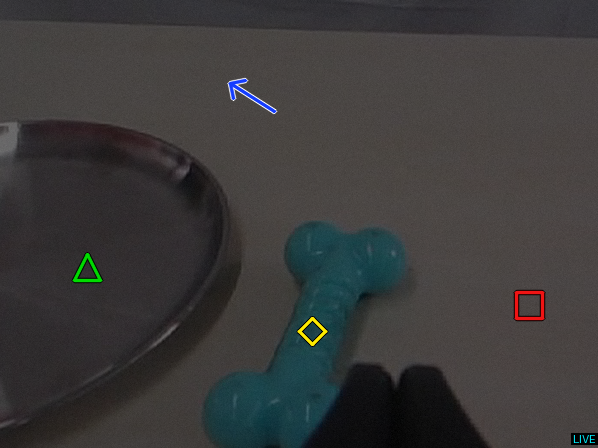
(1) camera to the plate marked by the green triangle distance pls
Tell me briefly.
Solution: It's about 439 mm away.
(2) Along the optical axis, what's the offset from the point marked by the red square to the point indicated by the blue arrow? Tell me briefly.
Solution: by 216 mm
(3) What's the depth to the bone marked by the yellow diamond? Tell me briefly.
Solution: 357 mm from the camera.
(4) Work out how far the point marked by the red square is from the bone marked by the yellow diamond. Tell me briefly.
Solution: I get 113 mm.
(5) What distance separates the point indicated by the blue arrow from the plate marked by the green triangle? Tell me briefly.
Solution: They're about 222 mm apart.
